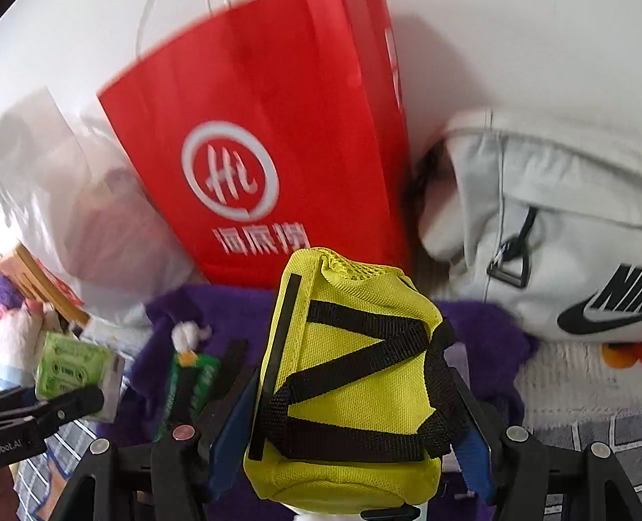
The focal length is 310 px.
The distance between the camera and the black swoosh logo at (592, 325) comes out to 16.8 centimeters.
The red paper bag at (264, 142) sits 19.3 centimeters from the camera.
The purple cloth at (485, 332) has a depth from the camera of 20.0 centimeters.
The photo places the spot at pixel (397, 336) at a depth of 11.0 centimeters.
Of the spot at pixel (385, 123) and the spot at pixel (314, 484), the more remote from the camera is the spot at pixel (385, 123).
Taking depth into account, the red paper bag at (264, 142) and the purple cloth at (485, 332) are 20.6 centimeters apart.
